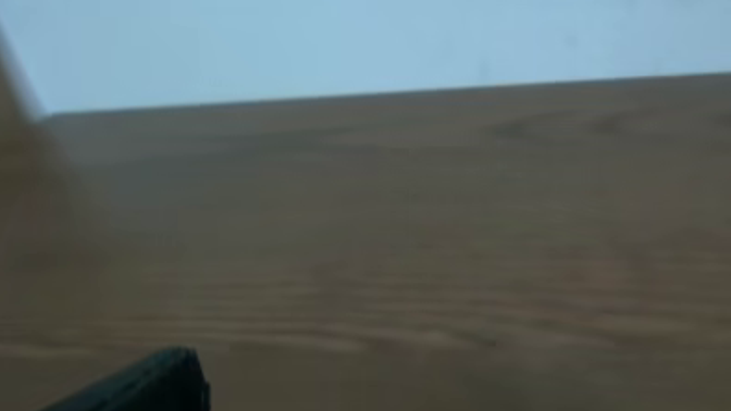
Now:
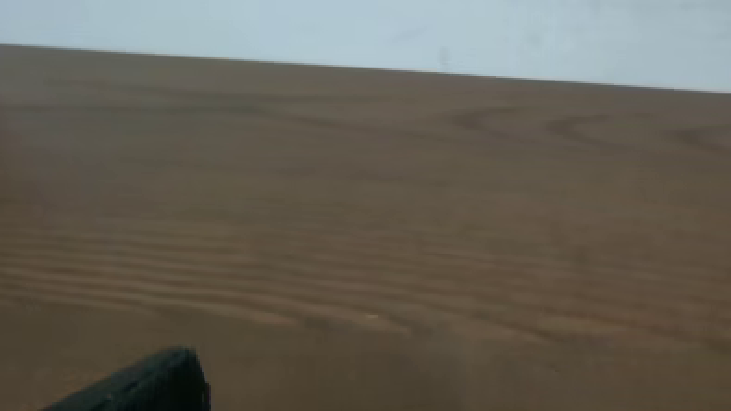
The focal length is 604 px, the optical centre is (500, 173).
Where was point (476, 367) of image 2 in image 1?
[542, 376]
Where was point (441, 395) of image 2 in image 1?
[510, 406]
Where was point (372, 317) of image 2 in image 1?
[436, 335]
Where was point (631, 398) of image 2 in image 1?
[705, 395]
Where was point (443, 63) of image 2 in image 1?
[483, 77]
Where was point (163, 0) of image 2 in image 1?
[214, 52]
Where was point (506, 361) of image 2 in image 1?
[572, 368]
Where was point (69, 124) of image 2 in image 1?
[141, 179]
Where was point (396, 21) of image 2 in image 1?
[433, 42]
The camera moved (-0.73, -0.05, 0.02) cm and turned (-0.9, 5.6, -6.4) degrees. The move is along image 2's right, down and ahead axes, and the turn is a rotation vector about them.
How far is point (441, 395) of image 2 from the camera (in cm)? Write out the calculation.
Match in image 1: (510, 406)
Lens distortion: small
With the camera's turn undone = (510, 406) rotated by (0.9, -5.6, 6.4) degrees = (426, 393)
Disparity in x = 426 - 441 = -15 px
Pixels from centre = 426 - 500 = -74 px
Depth = (focal length × move right - pixels from centre × move ahead) / disparity = (604 × (-0.73) - (-74) × 0.02) / (-15) = (-440.92 - (-1.48)) / (-15) = -439.44 / (-15) = 29.3 cm
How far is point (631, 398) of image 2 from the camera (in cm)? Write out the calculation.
Match in image 1: (705, 395)
Lens distortion: small
With the camera's turn undone = (705, 395) rotated by (0.9, -5.6, 6.4) degrees = (616, 396)
Disparity in x = 616 - 631 = -15 px
Pixels from centre = 616 - 500 = 116 px
Depth = (focal length × move right - pixels from centre × move ahead) / disparity = (604 × (-0.73) - 116 × 0.02) / (-15) = (-440.92 - 2.32) / (-15) = -443.24 / (-15) = 29.5 cm
